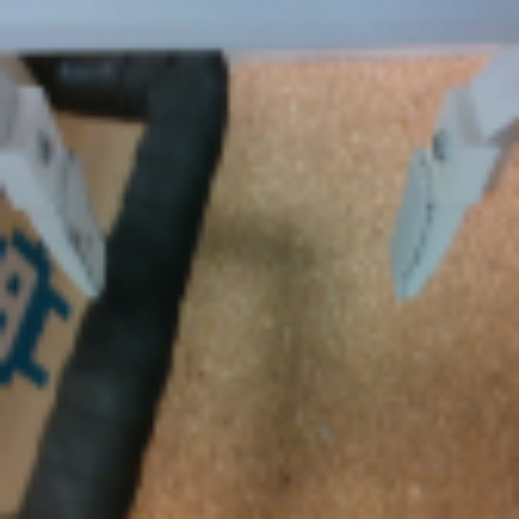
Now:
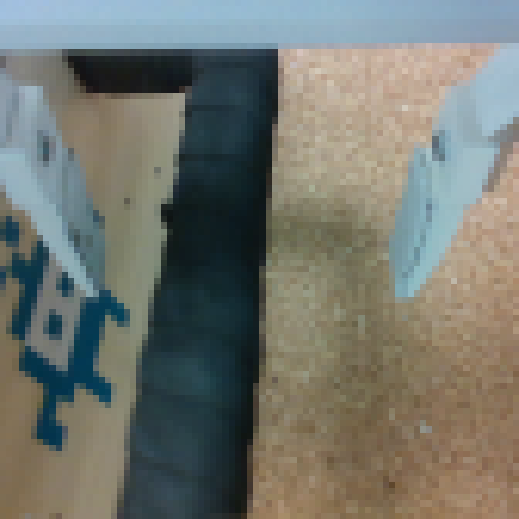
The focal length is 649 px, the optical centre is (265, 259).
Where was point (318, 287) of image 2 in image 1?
[252, 294]
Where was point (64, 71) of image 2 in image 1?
[33, 89]
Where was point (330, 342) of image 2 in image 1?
[255, 347]
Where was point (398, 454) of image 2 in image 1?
[298, 453]
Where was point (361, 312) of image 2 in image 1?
[289, 323]
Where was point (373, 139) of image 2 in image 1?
[323, 160]
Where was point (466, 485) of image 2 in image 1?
[350, 487]
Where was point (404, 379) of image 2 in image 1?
[314, 388]
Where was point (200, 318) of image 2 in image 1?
[115, 346]
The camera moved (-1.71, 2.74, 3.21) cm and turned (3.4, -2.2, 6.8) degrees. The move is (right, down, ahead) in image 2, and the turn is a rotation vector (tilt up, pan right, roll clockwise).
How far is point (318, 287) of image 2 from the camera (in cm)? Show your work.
In image 1: (252, 294)
Lens distortion: small
Corrected for the turn = (252, 294) rotated by (-3.4, 2.2, -6.8) degrees = (283, 333)
Disparity in y = 333 - 287 = 46 px
Pixels from centre = 333 - 259 = 74 px
Depth = (focal length * move down - pixels from centre * move ahead) / disparity = (649 * 2.74 - 74 * 3.21) / 46 = (1778.26 - 237.54) / 46 = 1540.72 / 46 = 33.5 cm
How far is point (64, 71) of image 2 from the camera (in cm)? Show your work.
In image 1: (33, 89)
Lens distortion: small
Corrected for the turn = (33, 89) rotated by (-3.4, 2.2, -6.8) degrees = (48, 158)
Disparity in y = 158 - 71 = 87 px
Pixels from centre = 158 - 259 = -101 px
Depth = (focal length * move down - pixels from centre * move ahead) / disparity = (649 * 2.74 - (-101) * 3.21) / 87 = (1778.26 - (-324.21)) / 87 = 2102.47 / 87 = 24.2 cm
